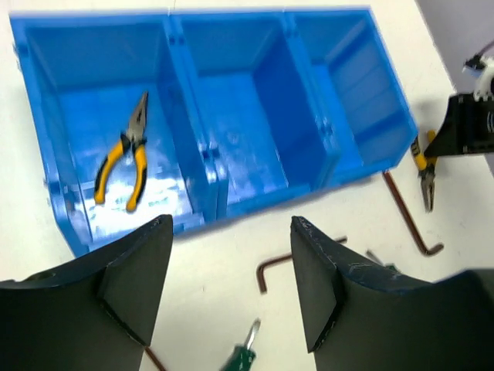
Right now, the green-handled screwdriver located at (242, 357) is 291 millimetres from the gripper tips.
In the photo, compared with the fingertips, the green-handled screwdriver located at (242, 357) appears lower.
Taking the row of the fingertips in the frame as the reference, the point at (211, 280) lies below it.
